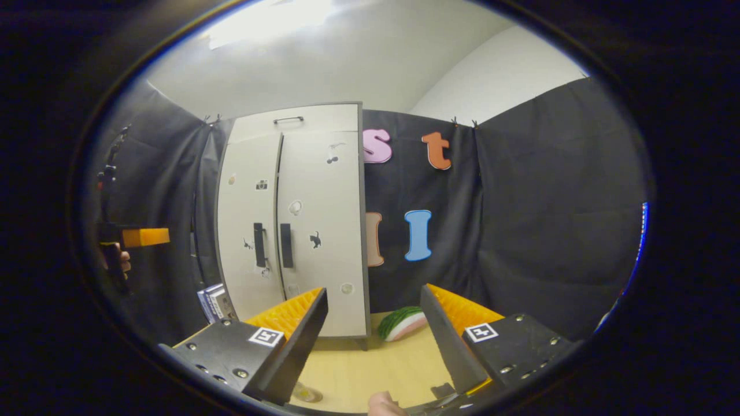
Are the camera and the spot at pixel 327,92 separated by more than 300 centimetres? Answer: No.
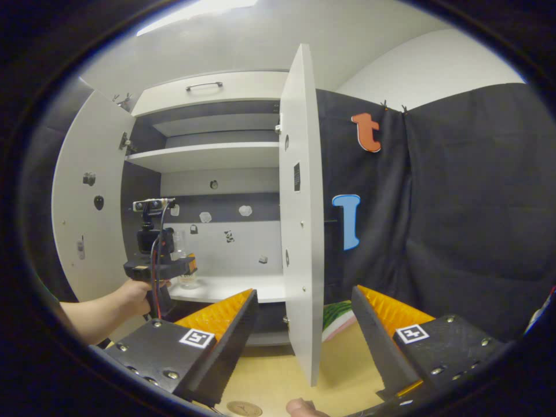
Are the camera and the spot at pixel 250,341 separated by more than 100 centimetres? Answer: No.
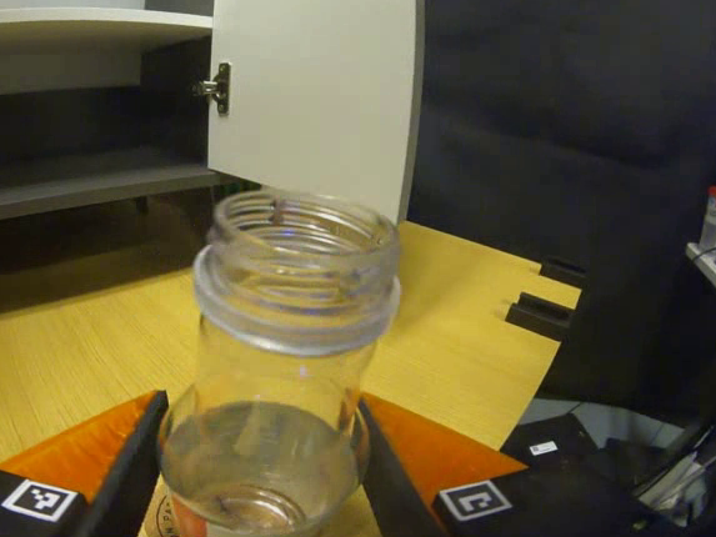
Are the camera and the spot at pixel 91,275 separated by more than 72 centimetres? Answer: No.
